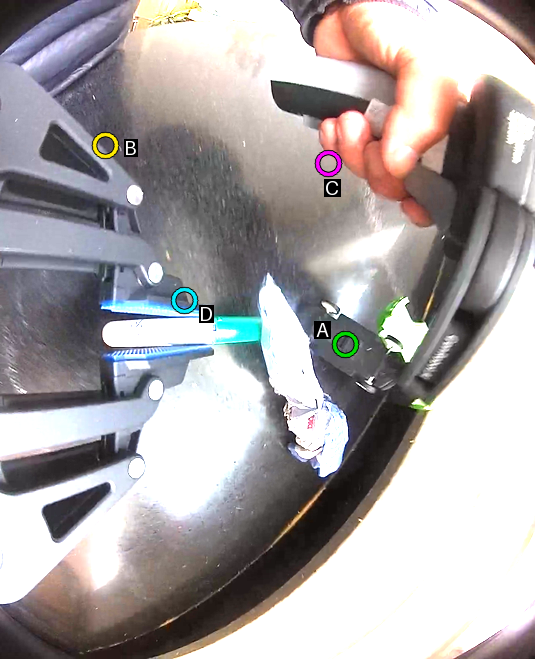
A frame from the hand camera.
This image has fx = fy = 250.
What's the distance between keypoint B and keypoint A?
208 millimetres
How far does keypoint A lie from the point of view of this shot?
147 millimetres
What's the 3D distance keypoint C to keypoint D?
188 millimetres
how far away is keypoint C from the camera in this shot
188 millimetres
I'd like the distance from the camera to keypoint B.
109 millimetres
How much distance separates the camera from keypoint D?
100 millimetres
